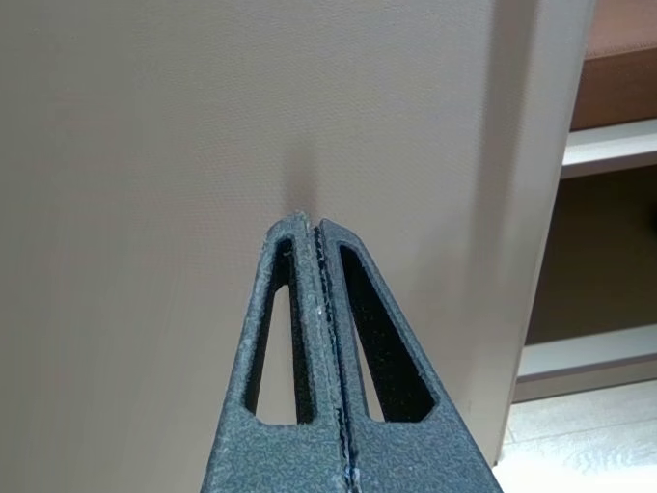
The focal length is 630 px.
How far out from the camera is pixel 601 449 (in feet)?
2.85

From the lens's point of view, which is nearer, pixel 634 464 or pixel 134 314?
pixel 134 314

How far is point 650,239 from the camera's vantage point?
1.08 metres

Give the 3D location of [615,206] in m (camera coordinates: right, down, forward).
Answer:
(0.485, -0.067, 1.142)

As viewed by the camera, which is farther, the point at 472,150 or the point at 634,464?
the point at 634,464

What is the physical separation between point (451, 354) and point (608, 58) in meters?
0.33

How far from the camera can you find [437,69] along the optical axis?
0.47 m

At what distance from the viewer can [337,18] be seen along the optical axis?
0.43 metres

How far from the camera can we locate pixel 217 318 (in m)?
0.57

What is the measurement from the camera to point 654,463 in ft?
2.80

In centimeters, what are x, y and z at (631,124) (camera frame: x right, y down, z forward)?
(31.4, -12.7, 70.1)

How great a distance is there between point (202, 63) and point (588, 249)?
82.4cm

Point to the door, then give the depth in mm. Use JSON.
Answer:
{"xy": [24, 146], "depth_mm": 426}

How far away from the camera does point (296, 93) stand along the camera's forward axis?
456 millimetres

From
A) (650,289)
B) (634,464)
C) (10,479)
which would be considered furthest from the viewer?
(650,289)

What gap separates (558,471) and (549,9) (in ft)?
2.00

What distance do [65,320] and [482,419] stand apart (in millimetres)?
490

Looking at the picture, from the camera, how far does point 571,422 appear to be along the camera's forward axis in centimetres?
90.0
